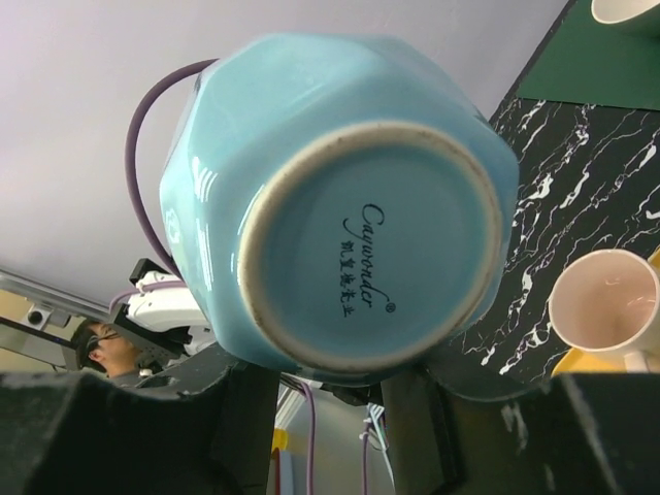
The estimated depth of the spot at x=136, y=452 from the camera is 42 millimeters.
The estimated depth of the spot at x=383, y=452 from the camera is 609 millimeters.
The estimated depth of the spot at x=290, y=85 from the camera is 80 millimeters.
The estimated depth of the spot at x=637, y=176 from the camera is 437 millimeters.
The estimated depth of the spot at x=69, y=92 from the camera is 656 millimeters.
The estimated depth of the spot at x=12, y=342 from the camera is 670 millimeters.
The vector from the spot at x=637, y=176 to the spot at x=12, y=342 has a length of 933 millimeters.
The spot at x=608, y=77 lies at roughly 532 millimeters from the camera.
